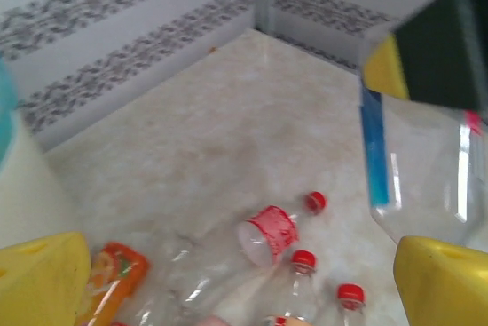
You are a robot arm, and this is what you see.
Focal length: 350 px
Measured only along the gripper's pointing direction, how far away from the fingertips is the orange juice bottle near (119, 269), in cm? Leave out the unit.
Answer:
21.4
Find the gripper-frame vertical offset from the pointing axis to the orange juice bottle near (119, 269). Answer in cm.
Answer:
down 25.3
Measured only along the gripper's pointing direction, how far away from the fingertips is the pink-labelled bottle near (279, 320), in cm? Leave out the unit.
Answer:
15.9
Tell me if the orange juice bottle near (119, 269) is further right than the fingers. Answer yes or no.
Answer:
No.
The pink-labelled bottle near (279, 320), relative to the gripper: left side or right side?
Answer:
right
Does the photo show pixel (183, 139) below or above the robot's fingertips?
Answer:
Above.
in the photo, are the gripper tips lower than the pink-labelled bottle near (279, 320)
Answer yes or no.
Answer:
No.
